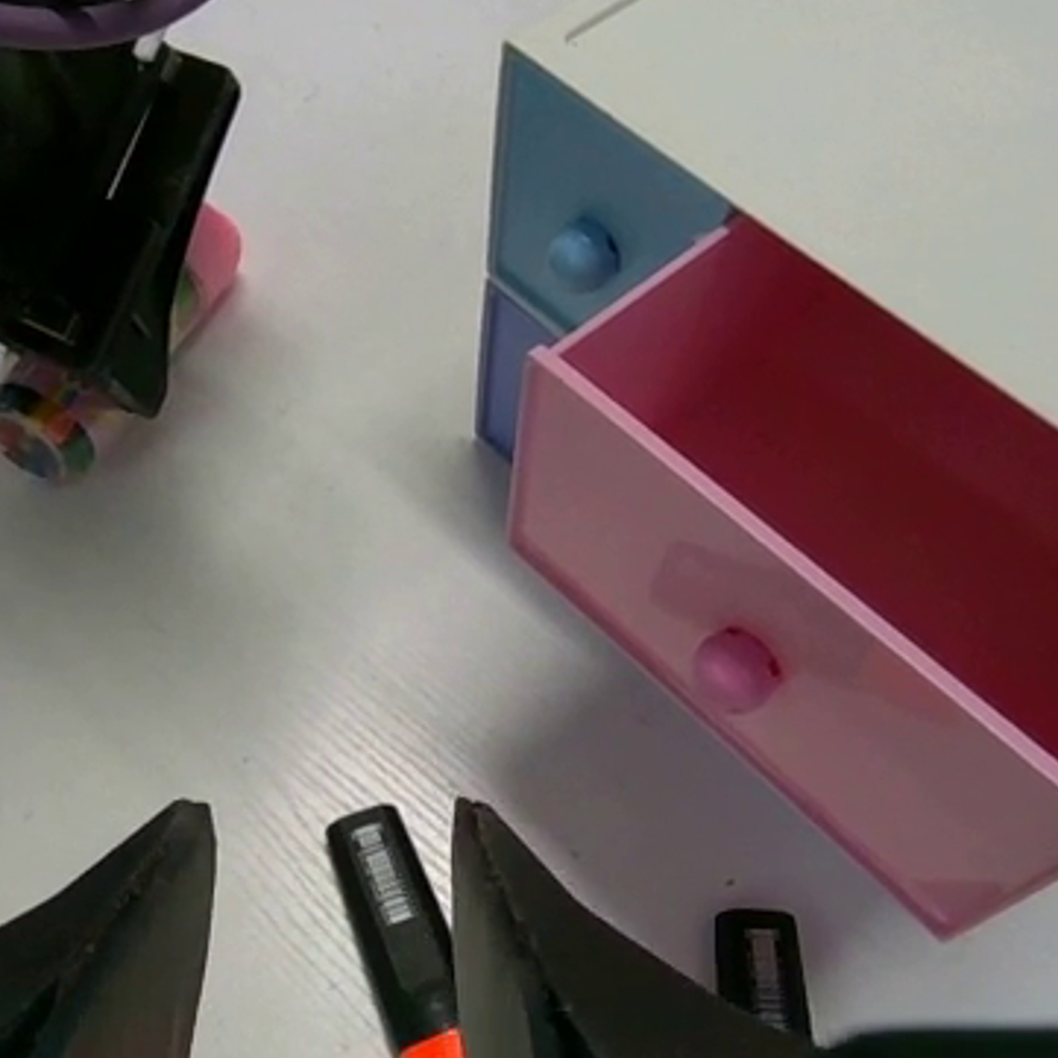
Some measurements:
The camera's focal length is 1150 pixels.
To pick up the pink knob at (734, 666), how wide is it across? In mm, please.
around 19 mm
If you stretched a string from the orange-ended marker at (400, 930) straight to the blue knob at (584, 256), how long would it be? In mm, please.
around 195 mm
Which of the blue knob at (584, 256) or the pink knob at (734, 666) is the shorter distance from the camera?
the pink knob
